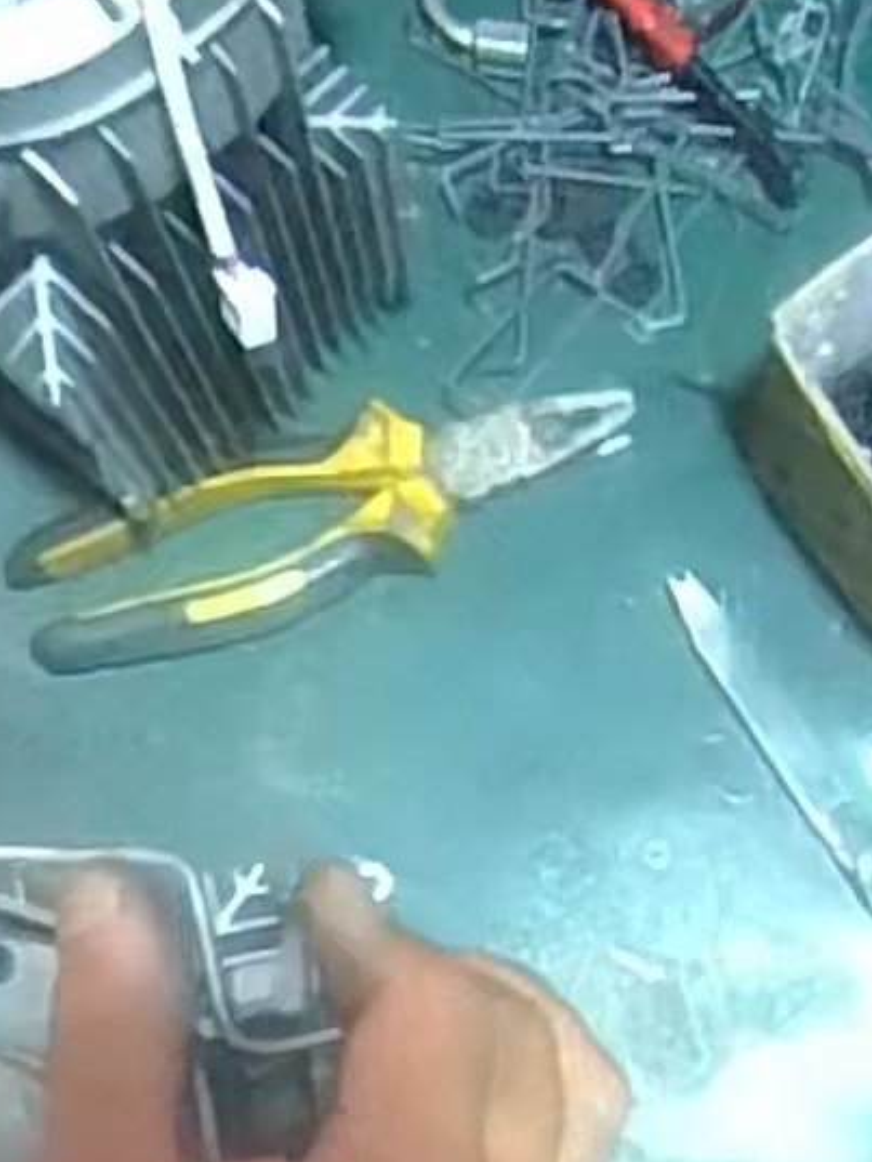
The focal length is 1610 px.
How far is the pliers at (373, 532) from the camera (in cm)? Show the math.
Edges: (31, 636), (634, 403)
Real size parallel to the image plane ≈ 20.8 cm
Size in the image = √((634 - 31)² + (636 - 403)²) = 646 px
Depth = focal length · real size / size in the image = 1610 · 20.8 / 646 = 51.8 cm
